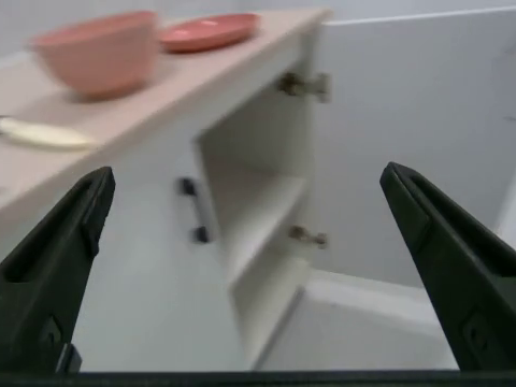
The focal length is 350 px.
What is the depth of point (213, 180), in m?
0.921
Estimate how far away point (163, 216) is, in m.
0.435
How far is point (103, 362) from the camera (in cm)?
40.4
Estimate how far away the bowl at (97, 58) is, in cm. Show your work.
True span ≈ 13.2 cm
Edges: (45, 69), (157, 47)
Apparent span = √((157 - 45)² + (69 - 47)²) = 114 px
Distance = focal length · true span / apparent span = 350 · 13.2 / 114 = 40.5 cm
